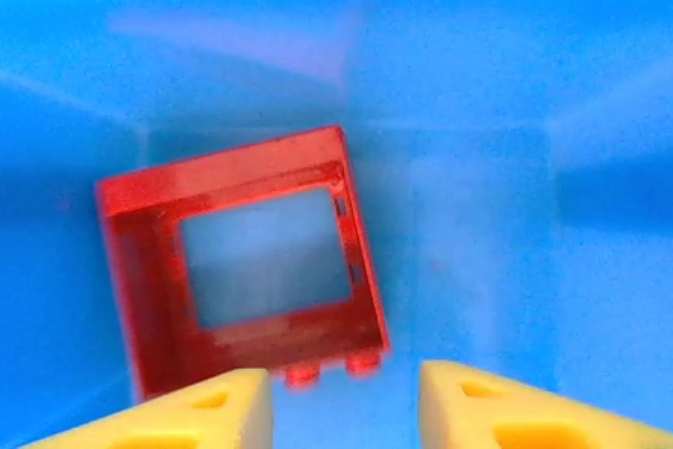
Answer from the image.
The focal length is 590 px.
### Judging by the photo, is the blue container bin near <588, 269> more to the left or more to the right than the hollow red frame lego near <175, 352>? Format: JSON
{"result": "right"}

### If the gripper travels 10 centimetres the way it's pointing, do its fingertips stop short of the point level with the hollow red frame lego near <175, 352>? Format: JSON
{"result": false}

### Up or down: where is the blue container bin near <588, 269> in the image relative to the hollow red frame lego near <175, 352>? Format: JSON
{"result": "up"}

